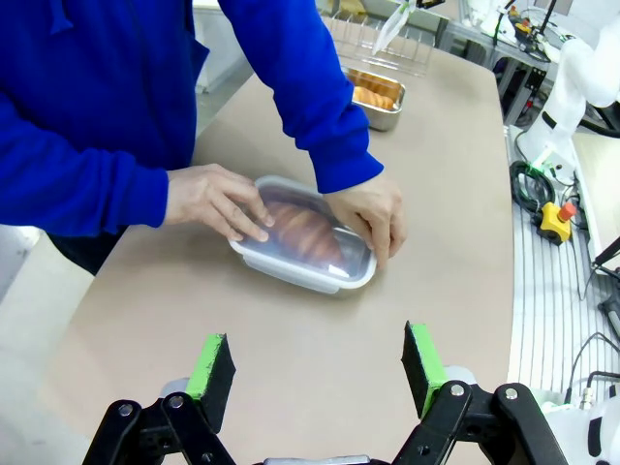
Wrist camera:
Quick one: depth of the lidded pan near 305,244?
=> about 461 millimeters
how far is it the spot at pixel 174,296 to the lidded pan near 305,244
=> about 188 millimeters
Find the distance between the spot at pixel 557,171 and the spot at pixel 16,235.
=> about 2389 millimeters
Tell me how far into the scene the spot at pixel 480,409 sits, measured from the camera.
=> about 91 millimeters
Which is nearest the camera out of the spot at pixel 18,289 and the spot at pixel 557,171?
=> the spot at pixel 557,171
